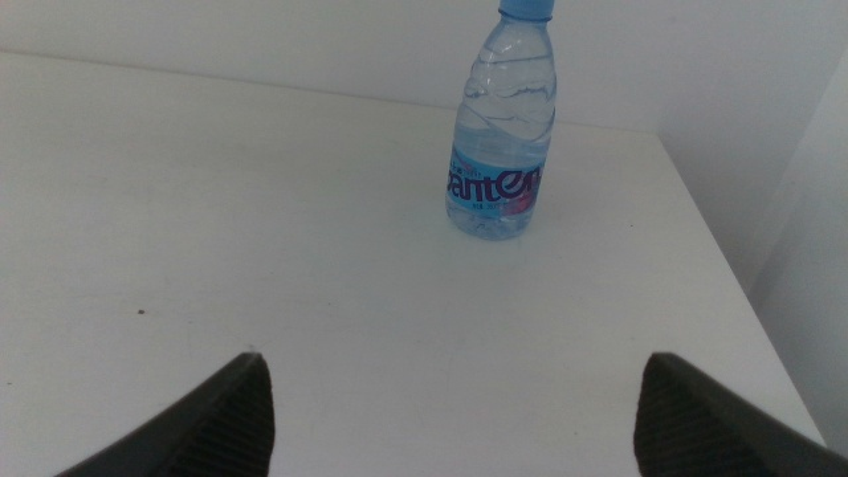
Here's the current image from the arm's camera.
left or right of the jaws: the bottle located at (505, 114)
Right
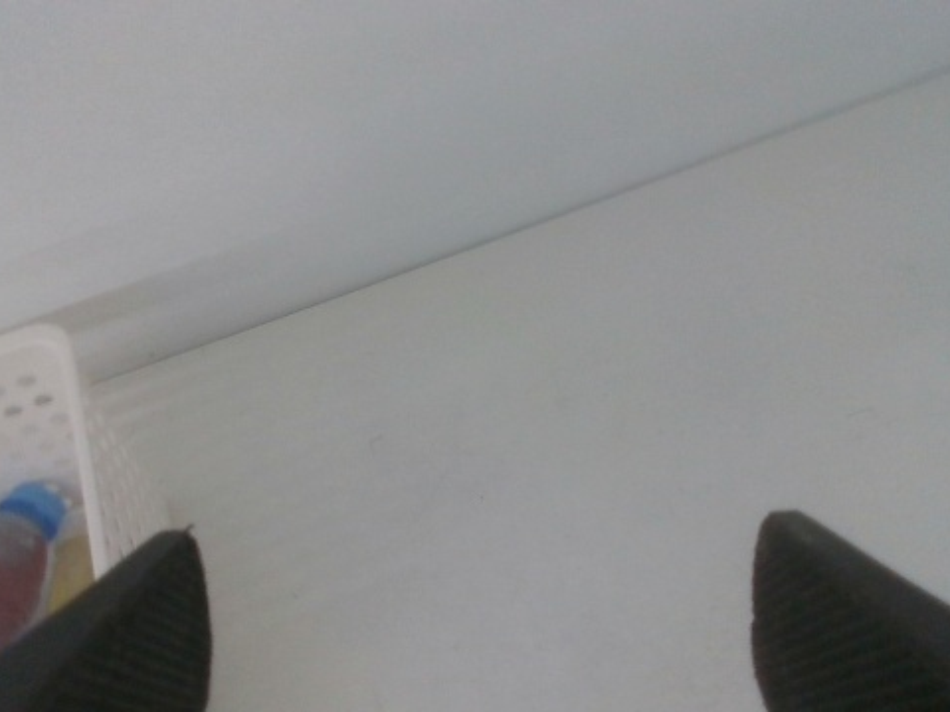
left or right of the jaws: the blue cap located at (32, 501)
Left
